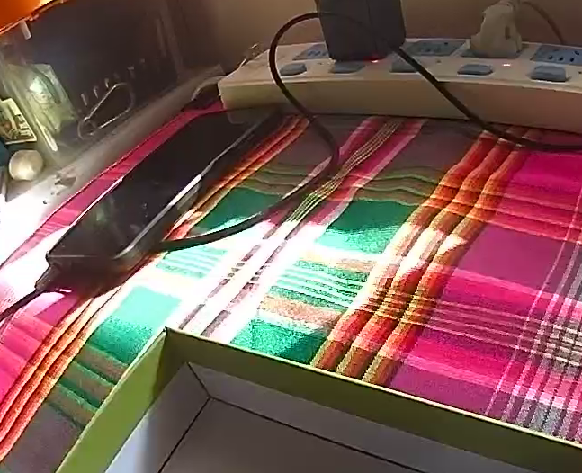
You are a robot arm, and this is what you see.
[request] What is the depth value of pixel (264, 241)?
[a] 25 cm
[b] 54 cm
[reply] [a]
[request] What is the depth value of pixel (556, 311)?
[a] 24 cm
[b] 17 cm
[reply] [b]
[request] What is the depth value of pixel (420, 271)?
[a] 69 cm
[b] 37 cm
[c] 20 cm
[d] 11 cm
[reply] [c]
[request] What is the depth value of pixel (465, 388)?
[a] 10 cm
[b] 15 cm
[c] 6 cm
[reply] [b]
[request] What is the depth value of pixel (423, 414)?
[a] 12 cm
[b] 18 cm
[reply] [a]
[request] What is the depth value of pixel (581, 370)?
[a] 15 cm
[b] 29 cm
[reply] [a]
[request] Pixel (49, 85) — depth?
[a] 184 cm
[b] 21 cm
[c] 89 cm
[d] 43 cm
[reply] [d]
